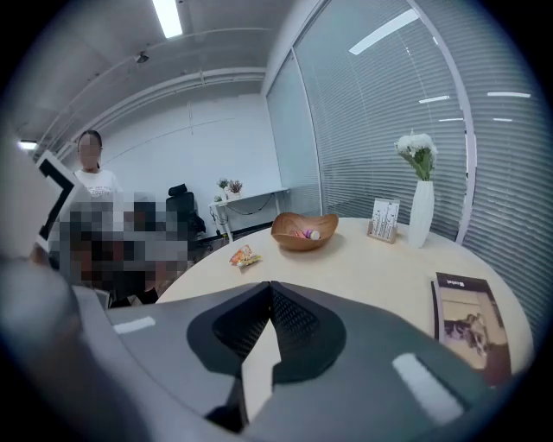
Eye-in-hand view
**Which one is more distant from the lens: the bowl at [302, 240] or the surface at [224, 181]?
A: the bowl at [302, 240]
B: the surface at [224, 181]**
B

**Work out how far the surface at [371, 141] is from the camera's viewpoint.
A: 106.2 inches
B: 23.7 inches
C: 11.2 inches
D: 50.2 inches**
B

**Work out whether the surface at [205, 160] or the surface at [336, 264] is the more distant one.
A: the surface at [336, 264]
B: the surface at [205, 160]**
B

**Guess how far the surface at [329, 104] is from the lens.
A: 30.2 inches
B: 14.2 inches**
A

**What distance separates the surface at [247, 168] from the camera?
A: 37.4 inches
B: 80.3 inches**
B

**Estimate, in the real 3D scene, the distance from the surface at [205, 160] to the surface at [224, 181].
A: 13.0 inches
B: 27.2 inches
C: 6.2 inches
D: 2.9 inches**
B

